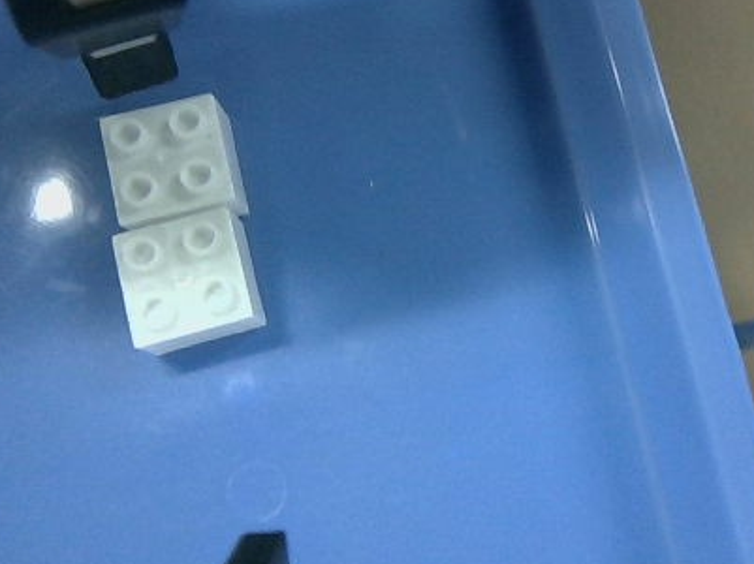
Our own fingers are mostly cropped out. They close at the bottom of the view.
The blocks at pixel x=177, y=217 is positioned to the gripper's left.
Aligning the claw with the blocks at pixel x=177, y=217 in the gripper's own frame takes 3.9 inches left and 2.0 inches up.
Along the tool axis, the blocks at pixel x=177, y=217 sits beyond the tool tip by 3.6 inches.
